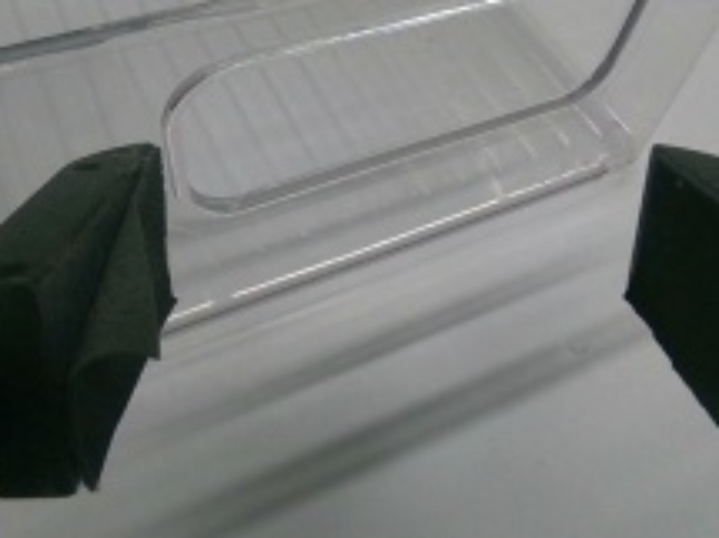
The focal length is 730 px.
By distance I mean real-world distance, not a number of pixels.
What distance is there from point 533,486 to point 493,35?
12.9 centimetres

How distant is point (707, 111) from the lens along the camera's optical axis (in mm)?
203

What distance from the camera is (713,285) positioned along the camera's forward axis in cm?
9.0

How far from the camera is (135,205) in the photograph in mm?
92

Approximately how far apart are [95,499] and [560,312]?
4.10 inches

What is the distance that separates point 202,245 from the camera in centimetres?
16.4

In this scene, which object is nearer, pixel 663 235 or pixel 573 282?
pixel 663 235

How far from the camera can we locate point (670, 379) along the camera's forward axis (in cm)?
15.9

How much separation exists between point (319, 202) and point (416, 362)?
0.149 feet

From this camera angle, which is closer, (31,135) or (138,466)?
(31,135)

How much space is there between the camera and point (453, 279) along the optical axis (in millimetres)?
167

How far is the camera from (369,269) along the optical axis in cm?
16.6

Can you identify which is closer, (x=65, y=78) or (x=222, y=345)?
(x=65, y=78)

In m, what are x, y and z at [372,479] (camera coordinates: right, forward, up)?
(0.003, 0.142, -0.041)

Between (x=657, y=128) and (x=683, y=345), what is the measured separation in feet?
0.38

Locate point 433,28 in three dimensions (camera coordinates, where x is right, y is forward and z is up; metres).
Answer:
(0.021, 0.208, 0.070)

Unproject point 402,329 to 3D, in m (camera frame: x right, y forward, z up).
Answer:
(0.010, 0.159, -0.013)

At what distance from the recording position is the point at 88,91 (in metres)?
0.09

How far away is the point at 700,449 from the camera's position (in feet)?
0.50

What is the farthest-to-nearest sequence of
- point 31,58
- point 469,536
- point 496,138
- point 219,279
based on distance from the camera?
point 496,138, point 219,279, point 469,536, point 31,58

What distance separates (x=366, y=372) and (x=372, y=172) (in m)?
0.05

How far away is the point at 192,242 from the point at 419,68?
0.267 ft

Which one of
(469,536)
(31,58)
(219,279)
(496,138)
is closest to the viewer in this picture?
(31,58)
